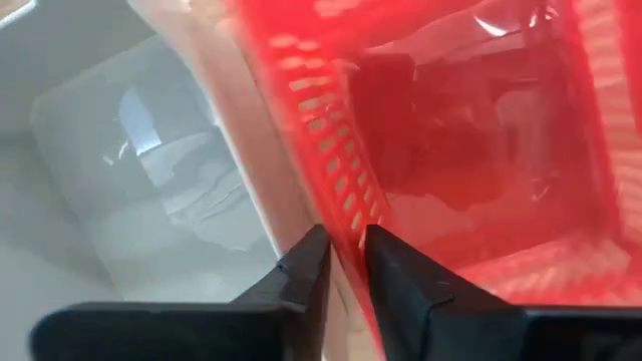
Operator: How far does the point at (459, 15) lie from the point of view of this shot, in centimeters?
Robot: 12.0 centimeters
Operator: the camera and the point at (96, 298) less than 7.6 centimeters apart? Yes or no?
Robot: no
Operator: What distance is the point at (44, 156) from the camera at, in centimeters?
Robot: 17.5 centimeters
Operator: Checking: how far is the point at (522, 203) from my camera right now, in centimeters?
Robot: 13.5 centimeters
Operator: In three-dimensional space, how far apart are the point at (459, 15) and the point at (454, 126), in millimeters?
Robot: 41 millimeters
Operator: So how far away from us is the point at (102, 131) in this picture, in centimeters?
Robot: 16.5 centimeters
